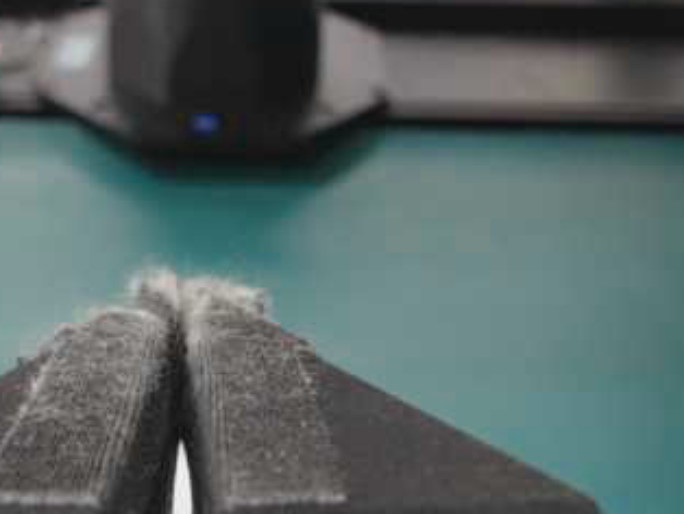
Question: Please tell me the depth of pixel (234, 186) as seen from the camera. Roughly is fine. Tell me briefly.
Answer: Estimated at 30 inches.

Question: what's the real distance pixel (53, 162) to pixel (611, 44)
Roughly is fine. Tell me briefly.
Answer: Estimated: 15 inches.

Question: closest to cam between pixel (264, 120) and pixel (611, 44)? Answer in a sentence.
Answer: Pixel (264, 120) is nearer.

Question: Checking: how far is pixel (264, 120) from pixel (9, 62)? Roughly is fine. Answer in a sentence.
Answer: My estimate is 7 inches.

Question: How far is pixel (53, 162) from me, looking through this camera? Roughly is fine. Answer in a sentence.
Answer: It's about 30 inches away.

Question: depth from camera for pixel (9, 62)
Roughly is fine. Tell me briefly.
Answer: Maybe 33 inches.

Question: From this vantage point, how far off is pixel (611, 7)? Roughly is fine. Answer in a sentence.
Answer: It's about 38 inches away.

Question: I need the actual distance from pixel (234, 186) to pixel (103, 166), not the on-screen one. Roughly is fine. Tell me briefly.
Answer: About 3 inches.

